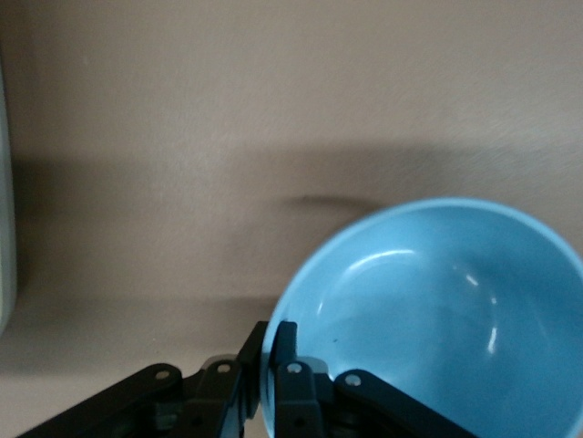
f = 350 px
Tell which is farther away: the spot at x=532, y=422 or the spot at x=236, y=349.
The spot at x=236, y=349
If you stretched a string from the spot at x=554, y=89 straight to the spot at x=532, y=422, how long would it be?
15.2 centimetres
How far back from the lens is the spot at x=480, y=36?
16.4 centimetres
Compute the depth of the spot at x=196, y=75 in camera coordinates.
16.7 centimetres
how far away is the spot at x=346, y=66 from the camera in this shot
16.6 centimetres
